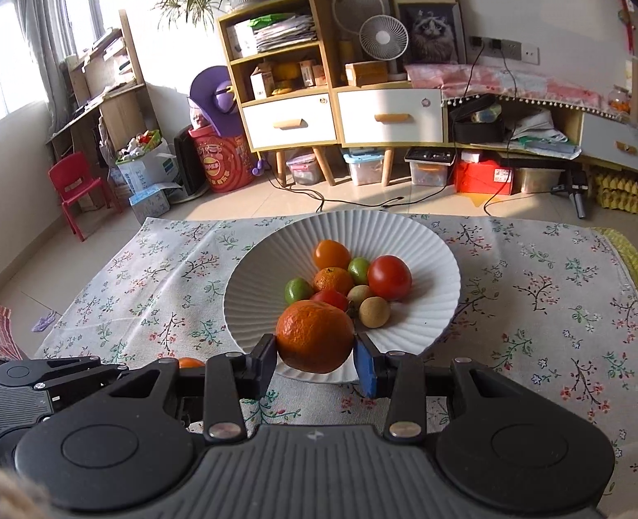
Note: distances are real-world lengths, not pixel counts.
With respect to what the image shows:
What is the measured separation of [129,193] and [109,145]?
31.9 centimetres

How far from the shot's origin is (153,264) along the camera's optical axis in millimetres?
406

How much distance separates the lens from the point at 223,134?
1.21 m

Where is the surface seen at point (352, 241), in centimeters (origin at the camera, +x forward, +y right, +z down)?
(32.2, 3.5, -1.9)

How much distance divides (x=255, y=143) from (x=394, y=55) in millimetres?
643

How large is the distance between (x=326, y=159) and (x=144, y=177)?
961mm

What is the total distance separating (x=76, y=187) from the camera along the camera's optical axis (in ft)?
4.93

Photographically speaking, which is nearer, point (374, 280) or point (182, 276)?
point (374, 280)

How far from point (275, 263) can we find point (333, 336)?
0.631 ft

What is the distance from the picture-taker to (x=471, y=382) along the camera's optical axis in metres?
0.07

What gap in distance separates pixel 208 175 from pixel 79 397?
1393 millimetres

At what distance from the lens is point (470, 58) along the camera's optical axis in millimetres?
897

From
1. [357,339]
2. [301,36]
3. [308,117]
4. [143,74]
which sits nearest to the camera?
[357,339]

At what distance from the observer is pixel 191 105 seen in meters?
1.20

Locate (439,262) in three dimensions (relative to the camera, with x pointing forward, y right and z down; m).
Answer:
(0.256, 0.106, 0.002)

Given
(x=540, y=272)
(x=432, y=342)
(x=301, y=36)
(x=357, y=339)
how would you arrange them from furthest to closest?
(x=301, y=36)
(x=540, y=272)
(x=432, y=342)
(x=357, y=339)

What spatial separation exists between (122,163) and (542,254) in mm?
1734

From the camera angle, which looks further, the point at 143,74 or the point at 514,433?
the point at 143,74

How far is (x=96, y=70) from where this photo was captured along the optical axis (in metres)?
1.41

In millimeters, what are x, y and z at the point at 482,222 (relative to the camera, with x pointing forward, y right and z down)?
(335, 200, -47)

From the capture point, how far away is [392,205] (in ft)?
3.46

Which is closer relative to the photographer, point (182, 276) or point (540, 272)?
point (540, 272)

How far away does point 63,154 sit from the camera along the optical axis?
156.8 cm
